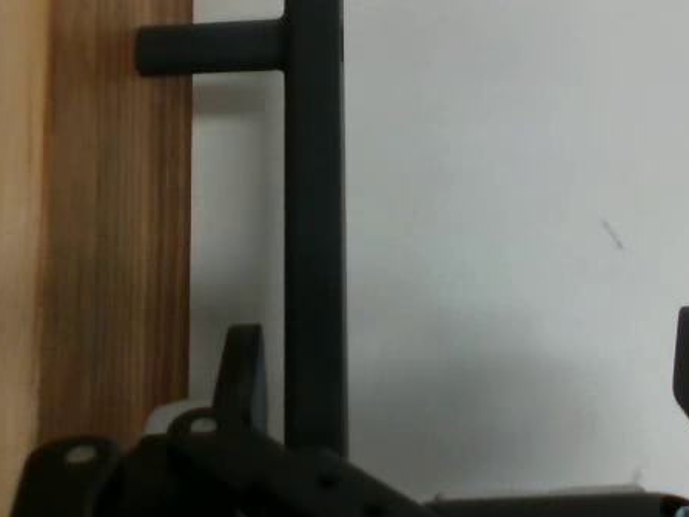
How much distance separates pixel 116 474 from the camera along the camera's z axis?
0.411 feet

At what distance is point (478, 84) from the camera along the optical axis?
299mm

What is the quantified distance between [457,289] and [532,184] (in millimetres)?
40

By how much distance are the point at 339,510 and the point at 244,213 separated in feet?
0.666

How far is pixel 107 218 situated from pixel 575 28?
163 mm

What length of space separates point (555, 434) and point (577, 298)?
0.134 feet

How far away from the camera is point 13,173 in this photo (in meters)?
0.183

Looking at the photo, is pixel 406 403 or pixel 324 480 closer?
pixel 324 480

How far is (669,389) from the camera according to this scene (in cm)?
27.7

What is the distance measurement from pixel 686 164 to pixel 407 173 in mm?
84

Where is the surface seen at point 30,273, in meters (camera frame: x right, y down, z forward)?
(-0.061, 0.003, 0.181)

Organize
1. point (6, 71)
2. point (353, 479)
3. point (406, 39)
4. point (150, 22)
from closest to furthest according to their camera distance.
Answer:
point (353, 479) < point (6, 71) < point (150, 22) < point (406, 39)

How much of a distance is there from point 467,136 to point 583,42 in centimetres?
4.6

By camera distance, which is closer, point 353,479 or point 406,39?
point 353,479

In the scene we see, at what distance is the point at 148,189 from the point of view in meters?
0.258

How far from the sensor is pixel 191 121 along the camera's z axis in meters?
0.312

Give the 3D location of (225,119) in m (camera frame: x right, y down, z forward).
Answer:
(-0.040, -0.047, 0.310)

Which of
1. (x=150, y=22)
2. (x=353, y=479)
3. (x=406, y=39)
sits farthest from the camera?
(x=406, y=39)

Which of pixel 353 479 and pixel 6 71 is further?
pixel 6 71

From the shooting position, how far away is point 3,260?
18.1 centimetres

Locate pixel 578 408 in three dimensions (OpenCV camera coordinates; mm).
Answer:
(69, 44, 280)

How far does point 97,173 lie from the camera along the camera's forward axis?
8.50 inches

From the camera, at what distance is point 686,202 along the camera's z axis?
28.4cm
